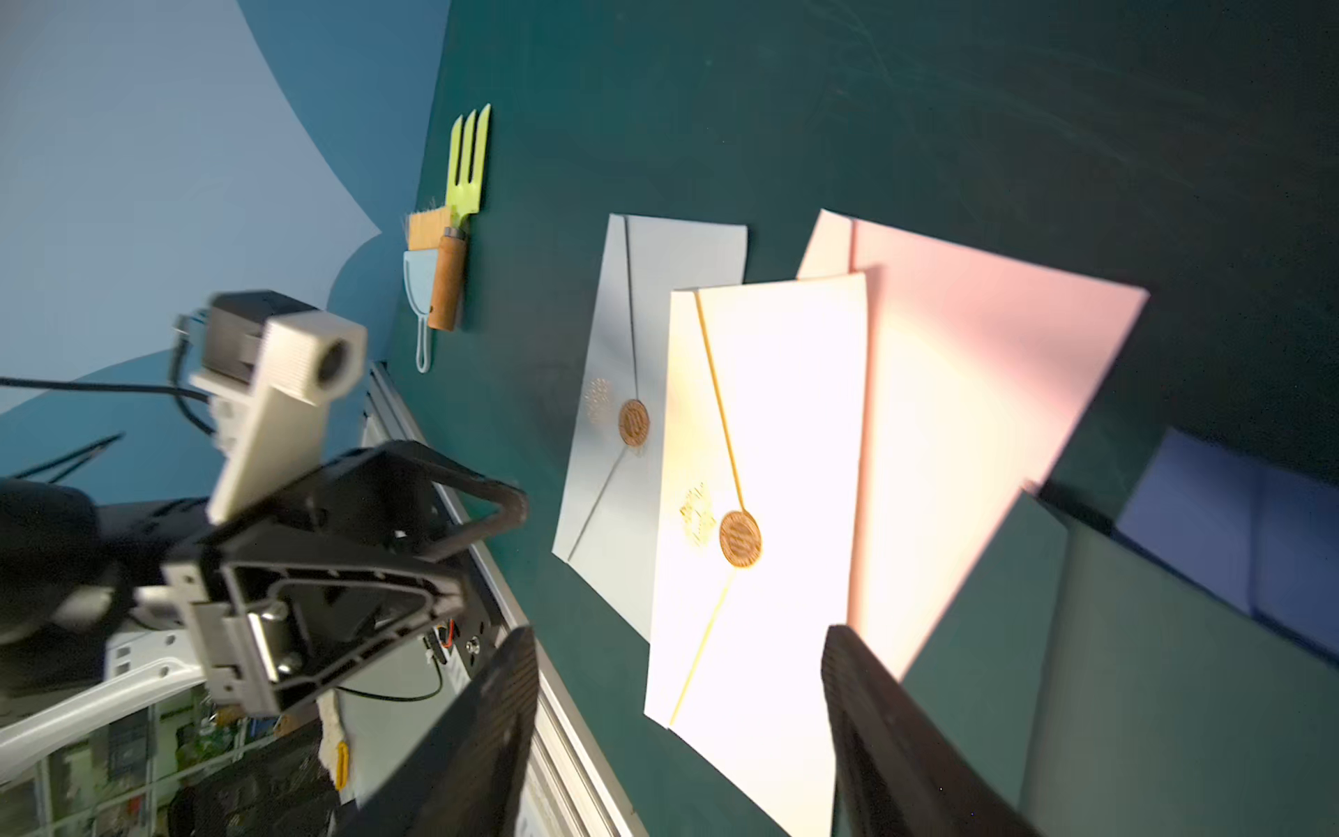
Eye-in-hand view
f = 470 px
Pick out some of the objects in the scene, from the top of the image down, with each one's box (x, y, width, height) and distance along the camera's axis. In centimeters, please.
1. yellow-green hand fork: [428, 104, 63, 227], 43.3 cm
2. pink envelope: [799, 211, 349, 468], 16.2 cm
3. white envelope: [553, 215, 194, 423], 29.7 cm
4. white envelope: [645, 274, 222, 563], 22.0 cm
5. dark green envelope: [905, 495, 434, 340], 14.0 cm

